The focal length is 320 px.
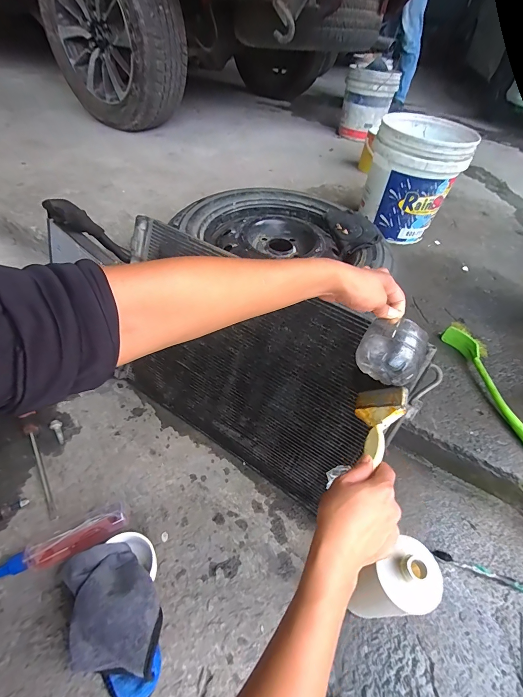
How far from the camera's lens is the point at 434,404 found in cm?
69.8

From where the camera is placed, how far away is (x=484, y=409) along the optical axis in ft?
2.297

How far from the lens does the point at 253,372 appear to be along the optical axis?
59.5 centimetres

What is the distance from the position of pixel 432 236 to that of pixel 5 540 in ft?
4.933

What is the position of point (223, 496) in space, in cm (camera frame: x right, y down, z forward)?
(-7.3, 28.4, 61.6)

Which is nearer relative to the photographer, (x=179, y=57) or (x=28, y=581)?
(x=28, y=581)

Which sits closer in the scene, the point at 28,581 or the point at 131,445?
the point at 28,581

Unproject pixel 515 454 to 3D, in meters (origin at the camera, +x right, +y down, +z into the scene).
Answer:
(0.499, 0.208, 0.632)

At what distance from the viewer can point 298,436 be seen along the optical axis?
23.07 inches

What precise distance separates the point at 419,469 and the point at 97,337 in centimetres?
71.5

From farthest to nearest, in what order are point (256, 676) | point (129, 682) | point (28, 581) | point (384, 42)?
1. point (384, 42)
2. point (28, 581)
3. point (129, 682)
4. point (256, 676)

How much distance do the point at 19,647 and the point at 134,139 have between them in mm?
2066

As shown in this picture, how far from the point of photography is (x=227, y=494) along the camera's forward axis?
0.619 m

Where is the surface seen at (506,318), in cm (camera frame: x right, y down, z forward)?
(71.3, -8.7, 93.6)

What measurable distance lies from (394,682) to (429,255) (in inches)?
45.15

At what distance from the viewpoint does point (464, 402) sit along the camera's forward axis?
27.91 inches

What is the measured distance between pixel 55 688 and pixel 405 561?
0.491 metres

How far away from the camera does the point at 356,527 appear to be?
30.7 centimetres

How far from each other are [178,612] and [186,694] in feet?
0.296

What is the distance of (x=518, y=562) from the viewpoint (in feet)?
1.917

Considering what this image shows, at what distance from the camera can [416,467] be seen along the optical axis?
2.277ft

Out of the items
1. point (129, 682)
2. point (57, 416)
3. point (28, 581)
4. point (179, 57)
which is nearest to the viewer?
point (129, 682)

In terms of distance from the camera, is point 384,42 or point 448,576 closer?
point 448,576
